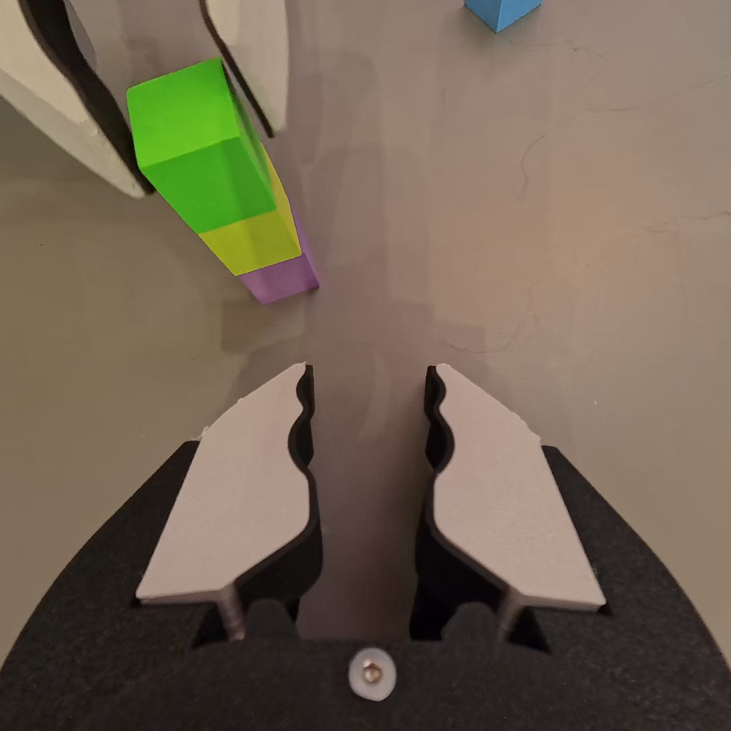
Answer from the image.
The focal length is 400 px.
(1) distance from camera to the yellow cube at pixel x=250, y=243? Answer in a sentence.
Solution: The depth is 13.0 cm.
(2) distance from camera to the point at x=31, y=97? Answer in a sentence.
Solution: The depth is 9.7 cm.
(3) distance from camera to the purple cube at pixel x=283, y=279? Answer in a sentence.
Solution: The depth is 15.4 cm.
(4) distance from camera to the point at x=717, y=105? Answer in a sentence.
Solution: The depth is 16.7 cm.
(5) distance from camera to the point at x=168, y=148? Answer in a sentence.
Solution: The depth is 9.9 cm.
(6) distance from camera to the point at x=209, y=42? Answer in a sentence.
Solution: The depth is 22.1 cm.
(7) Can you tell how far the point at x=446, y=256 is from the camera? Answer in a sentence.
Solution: I'd say 16.5 cm.
